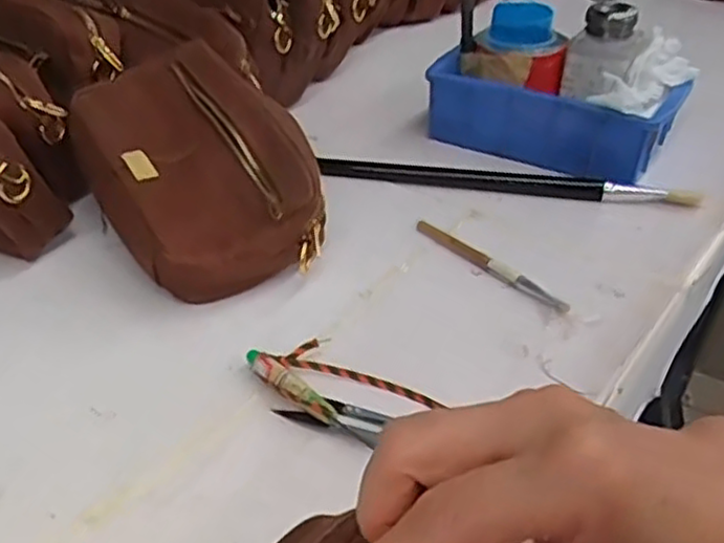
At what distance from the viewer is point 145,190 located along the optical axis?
0.477 metres

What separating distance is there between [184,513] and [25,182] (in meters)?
0.233

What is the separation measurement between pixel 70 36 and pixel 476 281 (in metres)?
0.353

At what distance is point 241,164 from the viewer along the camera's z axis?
50.1cm

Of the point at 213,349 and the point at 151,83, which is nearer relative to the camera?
the point at 213,349

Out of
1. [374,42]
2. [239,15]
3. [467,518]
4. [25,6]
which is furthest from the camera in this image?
[374,42]

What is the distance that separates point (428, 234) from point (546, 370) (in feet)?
0.479

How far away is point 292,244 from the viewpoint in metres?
0.473

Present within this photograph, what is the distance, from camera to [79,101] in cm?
53.5

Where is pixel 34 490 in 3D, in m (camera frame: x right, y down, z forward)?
(-0.157, 0.105, 0.354)

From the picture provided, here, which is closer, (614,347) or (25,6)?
(614,347)

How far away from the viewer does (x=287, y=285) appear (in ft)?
1.567

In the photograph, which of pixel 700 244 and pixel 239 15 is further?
pixel 239 15

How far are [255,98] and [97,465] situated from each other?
27.3 cm

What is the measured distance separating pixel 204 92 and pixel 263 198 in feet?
0.336

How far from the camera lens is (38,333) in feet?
1.482

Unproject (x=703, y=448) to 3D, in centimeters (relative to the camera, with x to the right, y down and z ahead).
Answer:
(10.4, 5.4, 23.0)

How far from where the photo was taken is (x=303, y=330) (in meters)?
0.454

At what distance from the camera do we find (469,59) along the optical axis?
654mm

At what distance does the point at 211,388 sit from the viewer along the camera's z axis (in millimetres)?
418

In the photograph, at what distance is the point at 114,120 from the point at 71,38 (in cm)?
9.2

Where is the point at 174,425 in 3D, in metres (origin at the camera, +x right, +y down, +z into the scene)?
(-0.099, 0.081, 0.393)

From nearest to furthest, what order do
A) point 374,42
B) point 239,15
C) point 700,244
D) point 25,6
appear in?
point 700,244 < point 25,6 < point 239,15 < point 374,42
